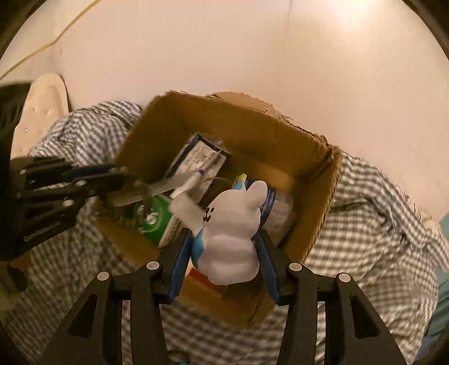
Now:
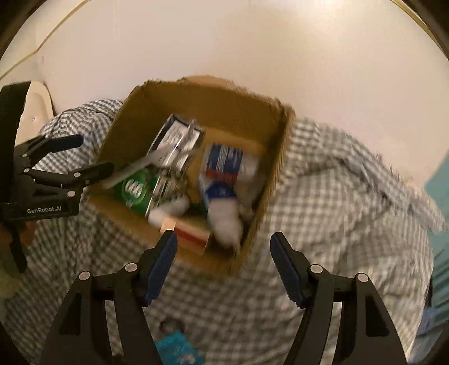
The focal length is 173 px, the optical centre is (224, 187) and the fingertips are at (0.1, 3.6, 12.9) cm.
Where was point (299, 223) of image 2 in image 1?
[321, 265]
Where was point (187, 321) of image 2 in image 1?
[194, 354]
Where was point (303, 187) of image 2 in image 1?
[330, 228]
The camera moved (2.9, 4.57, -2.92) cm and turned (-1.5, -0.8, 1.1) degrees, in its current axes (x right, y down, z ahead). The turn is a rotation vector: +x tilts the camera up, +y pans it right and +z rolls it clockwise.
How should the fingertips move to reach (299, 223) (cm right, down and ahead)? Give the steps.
Match in image 1: (321, 265)
Lens distortion: too large to triangulate
Depth by eye: about 25.4 cm
Right of the camera: about 12.1 cm
Down from the camera: about 5.8 cm
From the fingertips = (right, down, depth) - fingertips = (12.1, 5.8, 25.4) - (0.1, 3.6, 12.9) = (12.0, 2.2, 12.5) cm
Would the fingertips close on that exact spot? no
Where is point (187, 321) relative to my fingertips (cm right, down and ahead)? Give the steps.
Match in image 1: (194, 354)
Lens distortion: too large to triangulate
Depth by eye: about 20.2 cm
Right of the camera: about -5.8 cm
Down from the camera: about 20.7 cm
From the fingertips = (right, down, depth) - fingertips = (-5.8, 20.7, 20.2) - (0.1, 3.6, 12.9) = (-5.9, 17.1, 7.3) cm
Would the fingertips close on that exact spot? no
